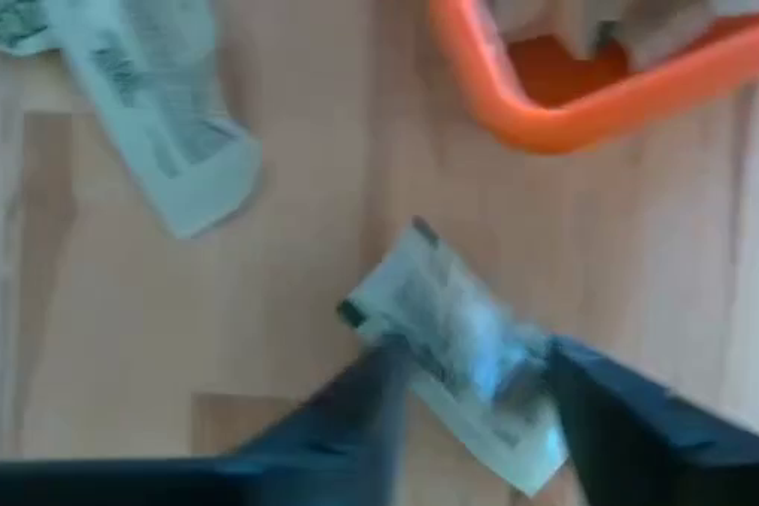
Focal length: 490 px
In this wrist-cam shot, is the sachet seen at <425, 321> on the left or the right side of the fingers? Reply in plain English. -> The lateral correction needed for the sachet seen at <425, 321> is to the left.
